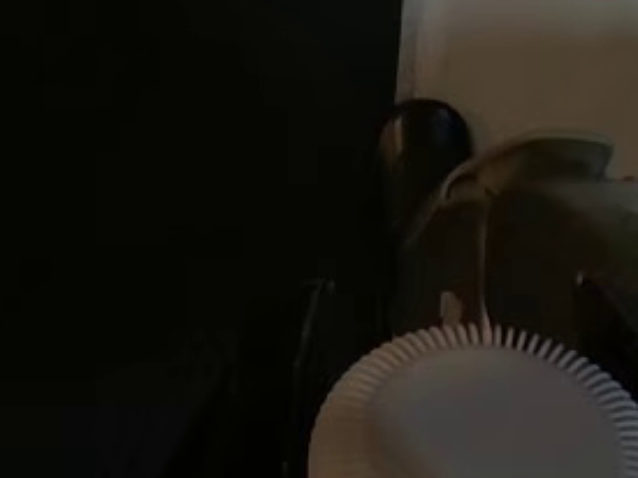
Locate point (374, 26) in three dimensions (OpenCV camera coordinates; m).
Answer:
(0.033, -0.125, 0.555)

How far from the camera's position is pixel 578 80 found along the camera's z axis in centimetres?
56.1

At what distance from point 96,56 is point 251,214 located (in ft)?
0.42

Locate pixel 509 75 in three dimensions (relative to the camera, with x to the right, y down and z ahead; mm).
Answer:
(115, -99, 562)

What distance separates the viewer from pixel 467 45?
1.832 feet

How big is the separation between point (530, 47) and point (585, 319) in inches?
18.98

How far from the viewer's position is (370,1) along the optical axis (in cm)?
55.2

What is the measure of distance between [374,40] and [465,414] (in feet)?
1.64

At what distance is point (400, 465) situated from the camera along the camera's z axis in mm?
72

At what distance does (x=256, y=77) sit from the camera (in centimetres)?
55.9

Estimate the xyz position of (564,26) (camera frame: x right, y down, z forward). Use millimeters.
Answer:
(148, -128, 555)

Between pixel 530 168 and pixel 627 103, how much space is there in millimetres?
301

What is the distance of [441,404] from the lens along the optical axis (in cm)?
7.6

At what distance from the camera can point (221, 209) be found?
1.885ft

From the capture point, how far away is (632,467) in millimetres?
72

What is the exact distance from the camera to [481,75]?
56.2 centimetres

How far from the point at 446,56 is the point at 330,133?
8.3cm

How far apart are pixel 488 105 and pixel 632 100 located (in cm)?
8.8
